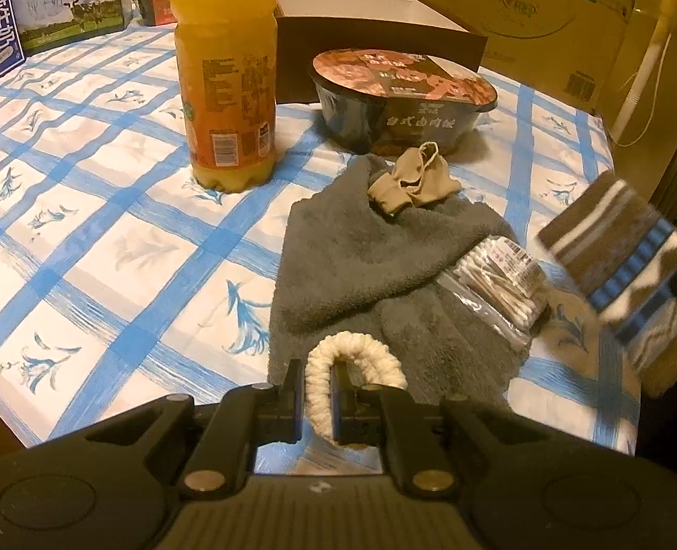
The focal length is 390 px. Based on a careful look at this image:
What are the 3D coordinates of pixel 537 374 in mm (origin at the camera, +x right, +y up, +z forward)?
(151, -75, 261)

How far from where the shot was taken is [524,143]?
0.47 meters

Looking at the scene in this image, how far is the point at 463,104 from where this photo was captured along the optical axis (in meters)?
0.35

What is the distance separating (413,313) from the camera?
0.27 meters

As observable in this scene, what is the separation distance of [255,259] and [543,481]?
0.27m

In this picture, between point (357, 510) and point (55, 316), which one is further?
point (55, 316)

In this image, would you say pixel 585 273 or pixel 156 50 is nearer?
pixel 585 273

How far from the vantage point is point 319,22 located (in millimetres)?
376

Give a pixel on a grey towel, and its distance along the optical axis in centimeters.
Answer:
(372, 268), 29.9 centimeters

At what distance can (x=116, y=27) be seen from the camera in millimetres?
647

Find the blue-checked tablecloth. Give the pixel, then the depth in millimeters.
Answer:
(84, 235), 291 millimeters

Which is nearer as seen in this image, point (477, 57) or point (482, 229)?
point (482, 229)

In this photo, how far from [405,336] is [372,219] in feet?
0.39

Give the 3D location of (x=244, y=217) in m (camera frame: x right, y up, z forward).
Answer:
(-0.082, 0.050, 0.329)

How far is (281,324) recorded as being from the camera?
0.25 metres

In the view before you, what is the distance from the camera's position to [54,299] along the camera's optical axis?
9.77 inches

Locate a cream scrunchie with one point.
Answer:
[350,370]

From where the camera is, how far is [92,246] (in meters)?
0.29

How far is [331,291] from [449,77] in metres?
0.28

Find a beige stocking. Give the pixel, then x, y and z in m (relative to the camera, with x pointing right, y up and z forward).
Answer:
(410, 184), at (0.066, 0.082, 0.345)

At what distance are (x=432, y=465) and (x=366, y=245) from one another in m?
0.26
